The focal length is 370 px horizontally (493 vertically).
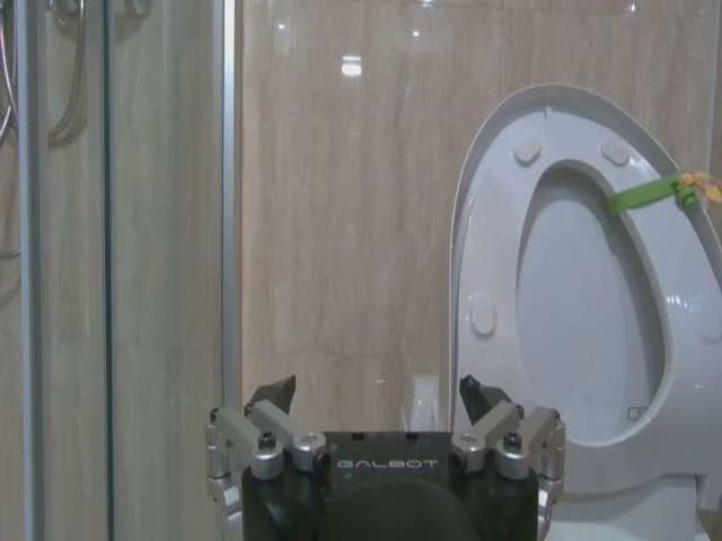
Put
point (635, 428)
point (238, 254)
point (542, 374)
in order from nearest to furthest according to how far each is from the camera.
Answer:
point (635, 428) < point (542, 374) < point (238, 254)

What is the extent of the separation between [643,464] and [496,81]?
60.5 centimetres

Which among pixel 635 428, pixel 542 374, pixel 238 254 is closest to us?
pixel 635 428

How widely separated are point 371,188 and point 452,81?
250 mm

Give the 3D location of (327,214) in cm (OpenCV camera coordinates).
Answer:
(-7.4, -10.0, 77.9)

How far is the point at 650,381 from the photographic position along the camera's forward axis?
507 mm

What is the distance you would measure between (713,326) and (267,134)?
30.41 inches

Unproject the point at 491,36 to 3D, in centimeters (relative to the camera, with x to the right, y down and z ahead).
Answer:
(28.1, -39.4, 79.0)

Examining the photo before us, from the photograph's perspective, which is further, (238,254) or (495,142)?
(238,254)

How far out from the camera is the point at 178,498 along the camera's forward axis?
693 mm

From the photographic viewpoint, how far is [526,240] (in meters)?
0.537

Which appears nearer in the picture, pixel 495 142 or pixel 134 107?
pixel 495 142

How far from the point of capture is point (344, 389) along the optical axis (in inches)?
30.22

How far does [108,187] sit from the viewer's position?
40.7 cm

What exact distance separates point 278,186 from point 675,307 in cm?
68.4

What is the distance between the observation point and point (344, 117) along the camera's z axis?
0.785 metres

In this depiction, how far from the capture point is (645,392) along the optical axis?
19.89 inches

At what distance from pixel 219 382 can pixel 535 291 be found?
0.586 m

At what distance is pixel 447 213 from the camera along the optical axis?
788 millimetres

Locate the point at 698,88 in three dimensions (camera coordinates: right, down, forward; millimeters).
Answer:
(714, -301, 765)

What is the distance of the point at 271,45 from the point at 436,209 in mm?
440

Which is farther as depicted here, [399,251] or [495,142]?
[399,251]

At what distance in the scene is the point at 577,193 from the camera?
54.4 cm
